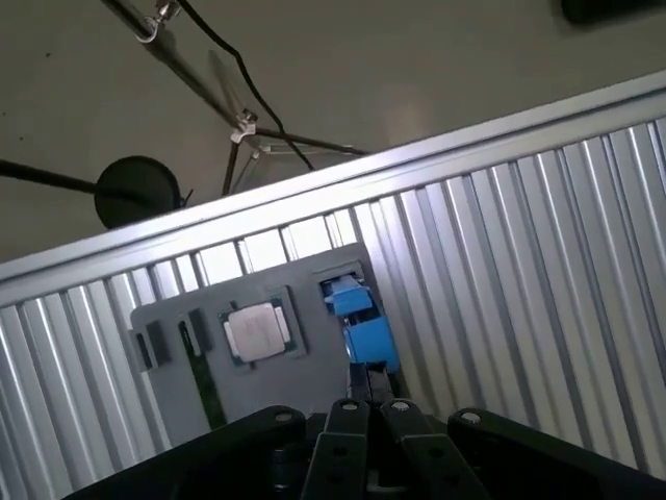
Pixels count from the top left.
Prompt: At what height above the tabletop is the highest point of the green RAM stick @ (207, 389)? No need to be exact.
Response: about 0.03 m

